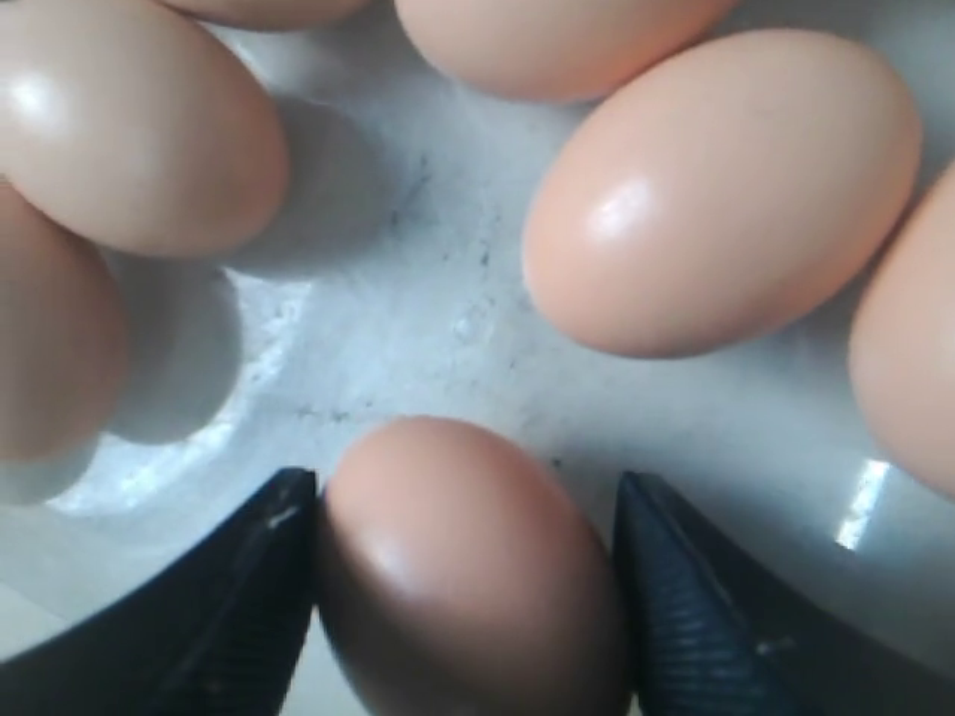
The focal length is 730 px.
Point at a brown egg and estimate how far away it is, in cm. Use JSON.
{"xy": [721, 197], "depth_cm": 9.2}
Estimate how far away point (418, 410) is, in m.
0.144
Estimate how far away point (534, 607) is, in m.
0.092
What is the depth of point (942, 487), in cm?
9.3
